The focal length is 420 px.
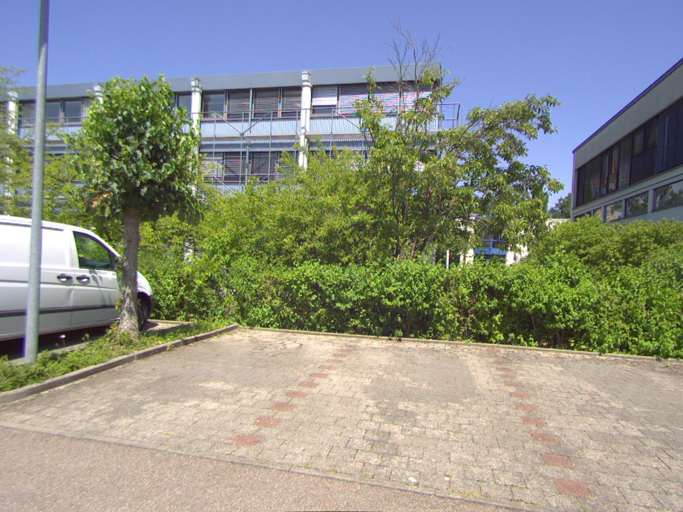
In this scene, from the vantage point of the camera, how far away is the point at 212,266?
940 centimetres

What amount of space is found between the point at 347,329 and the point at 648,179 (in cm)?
1742

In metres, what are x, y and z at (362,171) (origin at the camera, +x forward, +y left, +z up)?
(9.63, -0.48, 1.85)

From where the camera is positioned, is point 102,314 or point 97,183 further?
point 102,314

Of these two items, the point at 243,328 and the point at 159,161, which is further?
the point at 243,328

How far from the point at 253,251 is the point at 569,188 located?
26.8 meters

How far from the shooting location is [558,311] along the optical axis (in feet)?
24.2

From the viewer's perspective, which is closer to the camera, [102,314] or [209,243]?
[102,314]

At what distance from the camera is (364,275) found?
8.25 metres

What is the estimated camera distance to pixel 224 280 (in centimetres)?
920

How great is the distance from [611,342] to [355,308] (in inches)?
179

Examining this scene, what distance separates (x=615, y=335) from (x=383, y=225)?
15.1ft

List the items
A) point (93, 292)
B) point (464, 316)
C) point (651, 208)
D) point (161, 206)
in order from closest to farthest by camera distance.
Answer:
point (161, 206) < point (93, 292) < point (464, 316) < point (651, 208)

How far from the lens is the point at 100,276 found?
7.03 m

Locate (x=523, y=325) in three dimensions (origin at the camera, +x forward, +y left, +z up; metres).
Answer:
(7.90, -3.39, -1.25)

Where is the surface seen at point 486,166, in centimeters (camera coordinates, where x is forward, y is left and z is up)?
(1087, -373, 220)

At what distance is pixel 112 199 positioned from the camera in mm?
5491

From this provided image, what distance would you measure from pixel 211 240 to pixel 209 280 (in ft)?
4.94

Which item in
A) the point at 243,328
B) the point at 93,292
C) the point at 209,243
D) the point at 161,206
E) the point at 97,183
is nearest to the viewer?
the point at 97,183

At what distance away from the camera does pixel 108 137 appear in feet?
19.6

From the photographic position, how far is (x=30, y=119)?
456 centimetres

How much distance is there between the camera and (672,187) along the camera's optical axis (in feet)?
60.6

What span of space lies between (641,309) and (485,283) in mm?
2637
